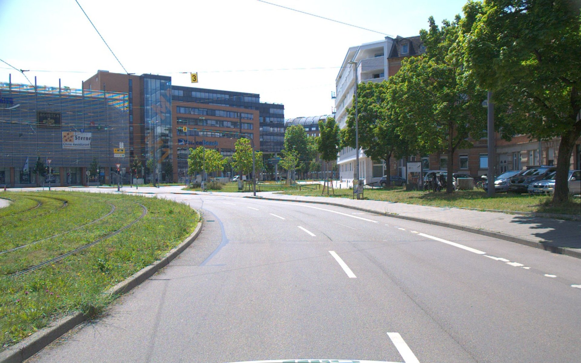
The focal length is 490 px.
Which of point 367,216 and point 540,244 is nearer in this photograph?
point 540,244

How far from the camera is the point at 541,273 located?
8239 mm

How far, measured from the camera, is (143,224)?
47.8 feet

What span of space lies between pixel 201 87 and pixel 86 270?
15.4 meters

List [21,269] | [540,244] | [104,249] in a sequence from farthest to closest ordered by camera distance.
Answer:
[540,244] > [104,249] > [21,269]

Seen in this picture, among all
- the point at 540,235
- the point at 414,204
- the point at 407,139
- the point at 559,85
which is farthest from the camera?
the point at 407,139

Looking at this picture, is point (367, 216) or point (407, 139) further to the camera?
point (407, 139)

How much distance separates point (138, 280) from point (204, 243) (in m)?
4.76

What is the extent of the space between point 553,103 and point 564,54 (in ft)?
11.5

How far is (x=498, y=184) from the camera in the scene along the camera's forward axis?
29.5 metres

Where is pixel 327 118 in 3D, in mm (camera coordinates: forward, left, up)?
(40106, -2629, 4675)

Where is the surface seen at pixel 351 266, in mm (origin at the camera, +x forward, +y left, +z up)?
(8803, -1005, -1508)

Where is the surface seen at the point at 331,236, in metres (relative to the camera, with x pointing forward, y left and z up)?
(13.54, -1.01, -1.52)

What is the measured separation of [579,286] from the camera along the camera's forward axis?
734cm

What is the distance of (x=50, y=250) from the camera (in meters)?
9.17

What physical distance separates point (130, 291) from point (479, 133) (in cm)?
2561

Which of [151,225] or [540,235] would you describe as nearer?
[540,235]

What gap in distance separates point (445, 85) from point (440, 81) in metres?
2.35

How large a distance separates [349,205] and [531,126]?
468 inches

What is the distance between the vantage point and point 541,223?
14778 millimetres

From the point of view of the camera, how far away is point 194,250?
10.6 meters

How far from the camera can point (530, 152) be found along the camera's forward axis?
52.0 metres

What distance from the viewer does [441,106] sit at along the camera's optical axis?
27650 millimetres
